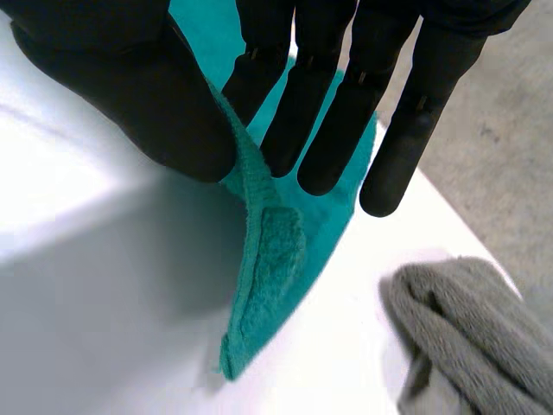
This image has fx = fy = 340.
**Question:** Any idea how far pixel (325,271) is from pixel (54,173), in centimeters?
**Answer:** ~16.8 cm

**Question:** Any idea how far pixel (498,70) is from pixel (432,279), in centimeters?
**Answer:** ~39.8 cm

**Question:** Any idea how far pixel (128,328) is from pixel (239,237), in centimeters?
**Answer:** ~8.0 cm

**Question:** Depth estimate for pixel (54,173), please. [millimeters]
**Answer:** ~150 mm

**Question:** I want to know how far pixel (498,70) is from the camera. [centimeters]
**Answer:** ~47.3 cm

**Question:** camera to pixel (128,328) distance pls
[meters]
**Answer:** ~0.133 m

